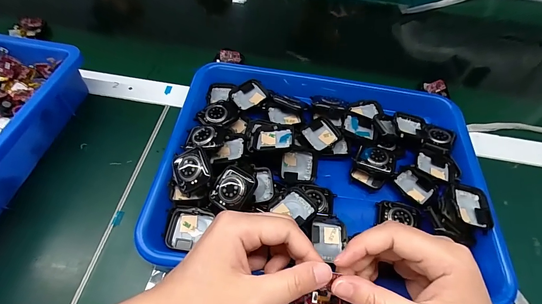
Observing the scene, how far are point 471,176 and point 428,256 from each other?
17.6 centimetres

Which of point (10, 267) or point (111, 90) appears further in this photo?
point (111, 90)

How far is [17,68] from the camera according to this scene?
33.9 cm

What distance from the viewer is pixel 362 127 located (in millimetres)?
345

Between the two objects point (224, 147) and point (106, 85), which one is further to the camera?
point (106, 85)

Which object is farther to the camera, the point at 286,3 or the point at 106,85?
the point at 286,3

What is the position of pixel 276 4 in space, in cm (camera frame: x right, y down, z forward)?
(2.4, -58.3, 115.0)

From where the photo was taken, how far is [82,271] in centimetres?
26.7

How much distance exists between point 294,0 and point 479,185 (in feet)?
3.434

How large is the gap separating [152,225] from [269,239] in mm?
120

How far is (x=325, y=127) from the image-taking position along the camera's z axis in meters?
0.337

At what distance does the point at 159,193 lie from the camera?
0.270m

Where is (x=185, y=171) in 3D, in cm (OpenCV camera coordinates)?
(-8.0, 1.8, 27.2)

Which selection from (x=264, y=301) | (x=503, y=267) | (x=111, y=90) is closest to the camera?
(x=264, y=301)

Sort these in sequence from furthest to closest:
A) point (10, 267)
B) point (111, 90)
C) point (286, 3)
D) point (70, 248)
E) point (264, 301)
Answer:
point (286, 3) → point (111, 90) → point (70, 248) → point (10, 267) → point (264, 301)

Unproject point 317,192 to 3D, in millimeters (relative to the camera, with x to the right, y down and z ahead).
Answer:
(47, 41, 293)

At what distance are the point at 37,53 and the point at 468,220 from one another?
0.493 metres

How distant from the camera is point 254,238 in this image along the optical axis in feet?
0.615

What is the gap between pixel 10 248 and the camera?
289 mm

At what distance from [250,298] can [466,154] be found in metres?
0.285

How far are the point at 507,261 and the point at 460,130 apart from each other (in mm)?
151

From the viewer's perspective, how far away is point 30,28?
44.2 cm

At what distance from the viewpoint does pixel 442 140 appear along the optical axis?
12.86 inches
